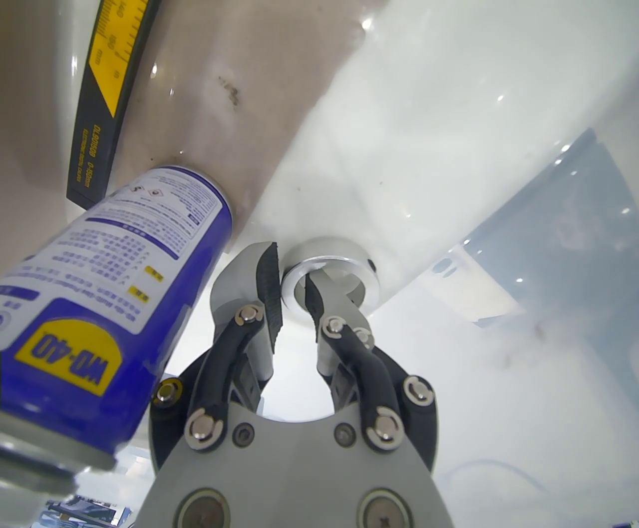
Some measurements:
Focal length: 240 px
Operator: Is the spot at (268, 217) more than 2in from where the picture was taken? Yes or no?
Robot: yes
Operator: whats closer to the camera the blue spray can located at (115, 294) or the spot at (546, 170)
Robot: The blue spray can located at (115, 294) sits closer.
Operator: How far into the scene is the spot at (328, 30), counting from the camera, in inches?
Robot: Its depth is about 2.6in.
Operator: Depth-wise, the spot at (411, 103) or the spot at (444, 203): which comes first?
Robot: That would be the spot at (411, 103).
